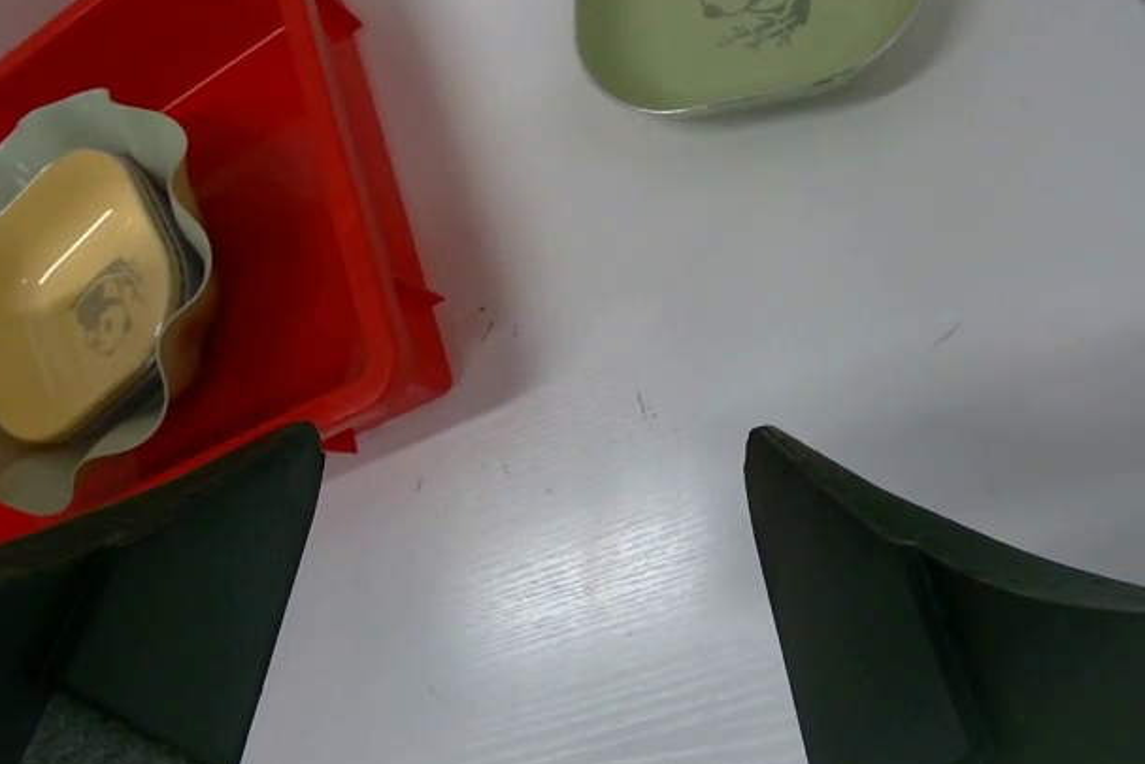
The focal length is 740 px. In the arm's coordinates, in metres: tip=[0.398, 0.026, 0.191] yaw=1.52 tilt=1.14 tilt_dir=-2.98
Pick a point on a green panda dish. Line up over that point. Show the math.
Green panda dish: at (715, 4)
Going straight down, the gripper lands at: (720, 482)
Gap right in the picture: about 0.009 m
Gap up in the picture: about 0.218 m
Picture right, in the arm's axes = (cos(yaw), sin(yaw)) = (cos(1.52), sin(1.52)) = (0.051, 0.999)
Picture up, in the arm's axes = (-sin(yaw), cos(yaw)) = (-0.999, 0.051)
Move = gap right * picture right + gap up * picture up = 0.009 * (0.051, 0.999) + 0.218 * (-0.999, 0.051) = (-0.217, 0.020) m
New position = tip + move = (0.398, 0.026) + (-0.217, 0.020) = (0.181, 0.046) m
Distance to move = sqrt((-0.217)^2 + 0.020^2) = 0.218 m
Already lined up (within 0.02 m)? 0.218 >= 0.02, so no
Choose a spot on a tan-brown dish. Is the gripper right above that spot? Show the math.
Tan-brown dish: at (74, 278)
Going straight down, the gripper lands at: (720, 482)
Gap right in the picture: about -0.369 m
Gap up in the picture: about 0.121 m
Picture right, in the arm's axes = (cos(yaw), sin(yaw)) = (cos(1.52), sin(1.52)) = (0.051, 0.999)
Picture up, in the arm's axes = (-sin(yaw), cos(yaw)) = (-0.999, 0.051)
Move = gap right * picture right + gap up * picture up = -0.369 * (0.051, 0.999) + 0.121 * (-0.999, 0.051) = (-0.140, -0.362) m
New position = tip + move = (0.398, 0.026) + (-0.140, -0.362) = (0.258, -0.336) m
Distance to move = sqrt((-0.140)^2 + (-0.362)^2) = 0.388 m
Lined up (within 0.02 m)? 0.388 >= 0.02, so no
